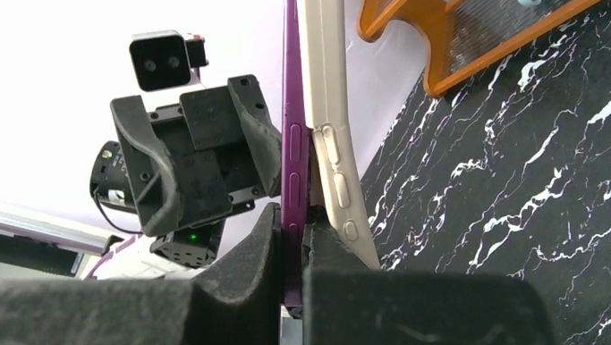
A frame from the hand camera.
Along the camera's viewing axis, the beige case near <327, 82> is 3.8 inches out.
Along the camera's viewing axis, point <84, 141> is 28.8 inches out.
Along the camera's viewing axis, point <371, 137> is 31.0 inches out.
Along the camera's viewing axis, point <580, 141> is 14.6 inches out.
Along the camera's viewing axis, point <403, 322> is 1.2 inches out.
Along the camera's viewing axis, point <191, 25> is 25.8 inches out.
